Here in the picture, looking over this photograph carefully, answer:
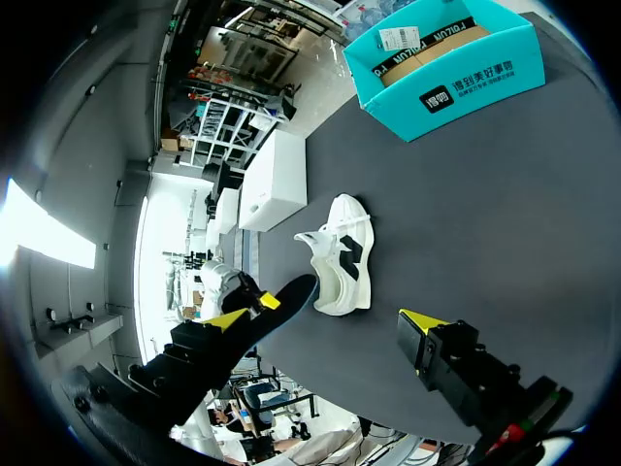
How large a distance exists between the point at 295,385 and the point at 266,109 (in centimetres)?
401.8

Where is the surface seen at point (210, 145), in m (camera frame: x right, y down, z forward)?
(-2.787, -2.269, 3.988)

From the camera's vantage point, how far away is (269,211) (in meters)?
0.721

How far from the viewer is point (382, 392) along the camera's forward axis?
0.371m

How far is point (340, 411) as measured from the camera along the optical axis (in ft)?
4.698

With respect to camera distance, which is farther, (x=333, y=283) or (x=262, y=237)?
(x=262, y=237)

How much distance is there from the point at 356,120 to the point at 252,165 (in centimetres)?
56.4

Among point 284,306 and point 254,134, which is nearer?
point 284,306

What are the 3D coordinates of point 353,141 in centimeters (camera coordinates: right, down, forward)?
(8.4, -28.8, 54.9)

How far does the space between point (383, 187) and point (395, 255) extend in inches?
6.34

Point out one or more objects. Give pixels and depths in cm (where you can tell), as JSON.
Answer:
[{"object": "teal shoebox", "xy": [446, 73]}, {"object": "white box", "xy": [277, 179], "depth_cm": 63.7}]

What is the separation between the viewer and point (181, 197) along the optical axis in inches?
155.83

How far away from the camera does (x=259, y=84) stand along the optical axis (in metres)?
2.736

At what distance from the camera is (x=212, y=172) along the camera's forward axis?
4027 mm

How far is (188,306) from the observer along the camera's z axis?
3469mm

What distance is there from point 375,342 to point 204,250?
4.325 meters

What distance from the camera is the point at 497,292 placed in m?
0.237

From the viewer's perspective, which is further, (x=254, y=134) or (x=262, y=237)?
(x=254, y=134)
